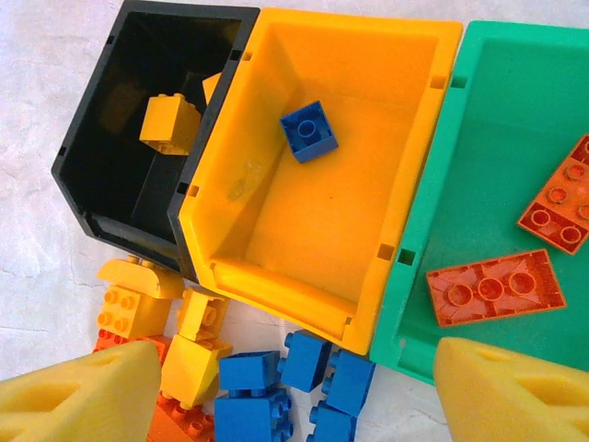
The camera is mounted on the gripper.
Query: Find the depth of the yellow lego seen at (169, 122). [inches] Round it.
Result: About 11in.
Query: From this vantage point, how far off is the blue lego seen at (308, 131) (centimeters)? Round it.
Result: About 26cm.
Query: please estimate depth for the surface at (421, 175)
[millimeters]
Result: About 174mm.
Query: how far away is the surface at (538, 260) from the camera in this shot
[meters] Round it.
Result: About 0.19m.
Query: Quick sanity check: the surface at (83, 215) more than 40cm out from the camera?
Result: No.
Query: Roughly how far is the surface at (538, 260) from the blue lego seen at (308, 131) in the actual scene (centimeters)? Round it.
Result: About 17cm.
